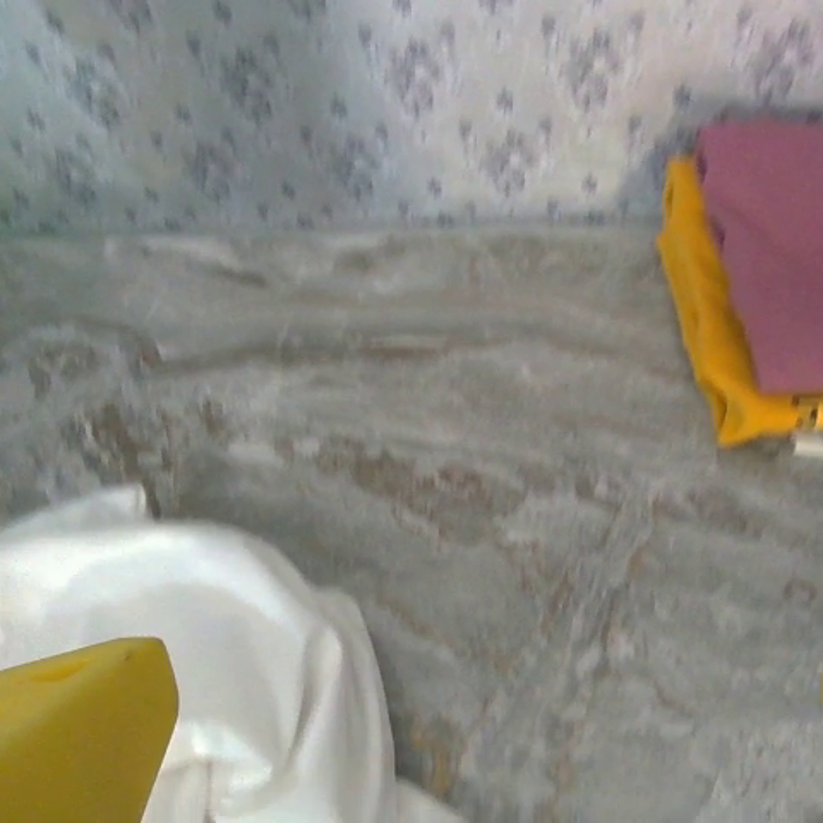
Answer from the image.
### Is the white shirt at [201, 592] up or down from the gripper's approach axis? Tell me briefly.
It's down.

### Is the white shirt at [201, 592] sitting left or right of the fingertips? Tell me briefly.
Left!

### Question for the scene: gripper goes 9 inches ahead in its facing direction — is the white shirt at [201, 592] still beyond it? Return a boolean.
false

